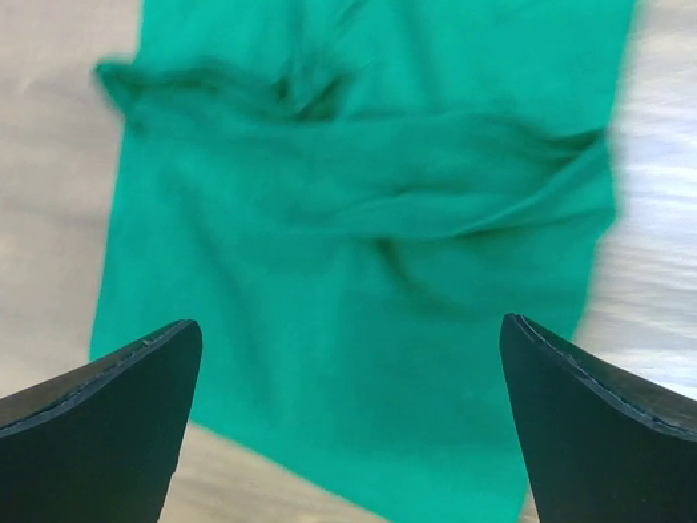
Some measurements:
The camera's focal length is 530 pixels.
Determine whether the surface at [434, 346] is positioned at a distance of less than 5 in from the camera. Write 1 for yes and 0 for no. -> 0
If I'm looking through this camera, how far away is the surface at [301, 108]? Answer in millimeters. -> around 242 mm
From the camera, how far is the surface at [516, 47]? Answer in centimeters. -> around 20.7 cm
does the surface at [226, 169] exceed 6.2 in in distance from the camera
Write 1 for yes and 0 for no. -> 1
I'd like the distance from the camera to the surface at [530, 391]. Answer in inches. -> around 4.8 in
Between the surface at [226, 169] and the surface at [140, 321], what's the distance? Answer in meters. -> around 0.099 m
